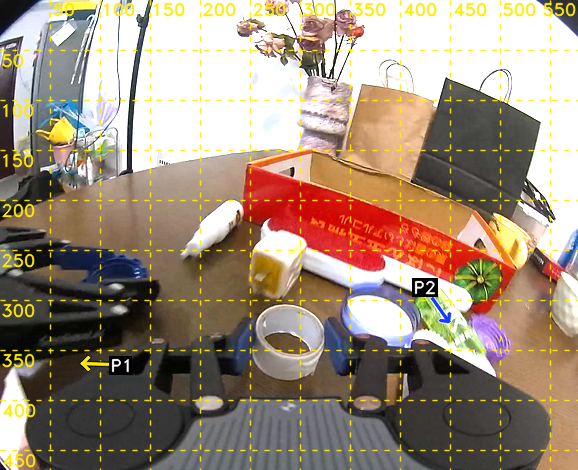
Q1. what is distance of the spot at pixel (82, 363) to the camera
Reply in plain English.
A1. The spot at pixel (82, 363) appears at a camera distance of 12.7 cm.

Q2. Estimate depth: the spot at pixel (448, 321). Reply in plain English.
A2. The camera sees the spot at pixel (448, 321) at a depth of 19.0 cm.

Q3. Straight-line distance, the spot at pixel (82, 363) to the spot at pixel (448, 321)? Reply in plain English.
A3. Taking depth into account, the spot at pixel (82, 363) and the spot at pixel (448, 321) are 27.4 cm apart.

